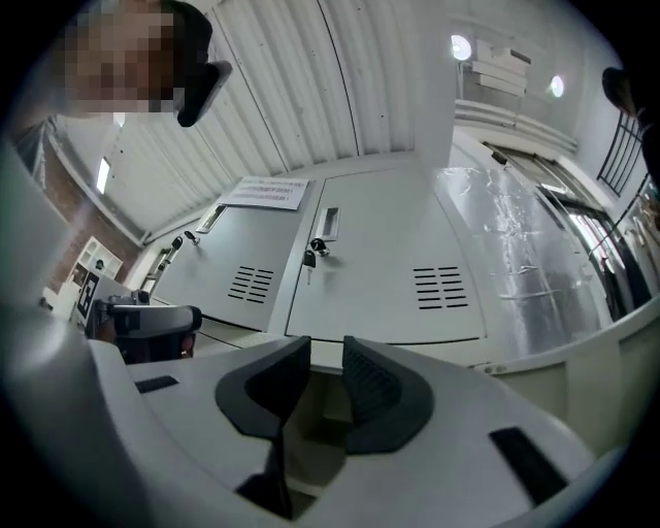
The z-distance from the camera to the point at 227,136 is 113.4 cm.
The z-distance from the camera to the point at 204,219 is 30.4 cm.
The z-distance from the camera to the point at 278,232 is 29.6 cm.
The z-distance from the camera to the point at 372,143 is 114.9 cm.
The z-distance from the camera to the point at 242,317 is 20.5 cm.
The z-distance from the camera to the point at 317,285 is 21.6 cm.
